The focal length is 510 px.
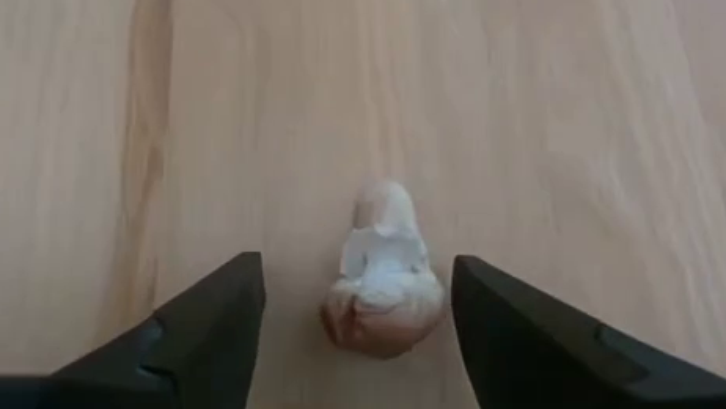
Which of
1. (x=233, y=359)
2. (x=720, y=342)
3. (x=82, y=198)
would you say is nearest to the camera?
(x=233, y=359)

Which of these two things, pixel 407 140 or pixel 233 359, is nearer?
pixel 233 359

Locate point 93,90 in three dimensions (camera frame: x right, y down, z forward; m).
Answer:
(-0.064, -0.027, 0.114)

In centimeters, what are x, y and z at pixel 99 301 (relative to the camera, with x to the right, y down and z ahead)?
(-5.5, 2.0, 10.3)

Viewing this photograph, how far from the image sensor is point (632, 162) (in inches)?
5.37

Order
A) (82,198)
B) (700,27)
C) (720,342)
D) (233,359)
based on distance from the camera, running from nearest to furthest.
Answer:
1. (233,359)
2. (82,198)
3. (720,342)
4. (700,27)

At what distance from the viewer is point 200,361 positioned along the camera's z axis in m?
0.06

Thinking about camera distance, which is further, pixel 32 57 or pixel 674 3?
pixel 674 3

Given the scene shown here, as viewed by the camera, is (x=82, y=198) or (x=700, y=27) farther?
(x=700, y=27)

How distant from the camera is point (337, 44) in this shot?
12.9 centimetres

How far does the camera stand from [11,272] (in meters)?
0.10

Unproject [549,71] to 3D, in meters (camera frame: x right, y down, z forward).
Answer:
(0.049, -0.036, 0.139)

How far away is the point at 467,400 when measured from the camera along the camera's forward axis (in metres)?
0.11

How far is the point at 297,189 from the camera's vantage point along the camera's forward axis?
117 mm

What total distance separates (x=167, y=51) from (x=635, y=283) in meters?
0.13

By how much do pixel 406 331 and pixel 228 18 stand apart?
8.7 cm

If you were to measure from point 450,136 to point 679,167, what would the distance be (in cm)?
6.2

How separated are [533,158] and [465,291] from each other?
48mm

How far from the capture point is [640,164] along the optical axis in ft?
0.45

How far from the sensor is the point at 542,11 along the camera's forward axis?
0.472 feet

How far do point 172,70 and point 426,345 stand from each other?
8.7 centimetres

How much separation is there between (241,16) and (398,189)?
59mm

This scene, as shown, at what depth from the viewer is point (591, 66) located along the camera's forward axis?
0.14 m
